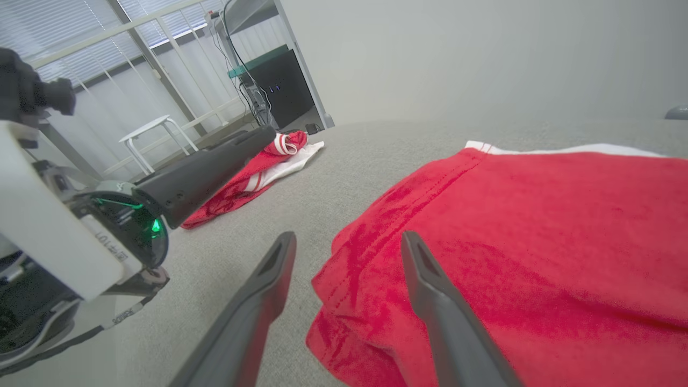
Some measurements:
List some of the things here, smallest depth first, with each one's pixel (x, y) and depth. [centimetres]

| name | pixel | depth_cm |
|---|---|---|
| red cloth | [575, 266] | 8.7 |
| red cloth | [246, 185] | 36.5 |
| window blind | [181, 22] | 245.8 |

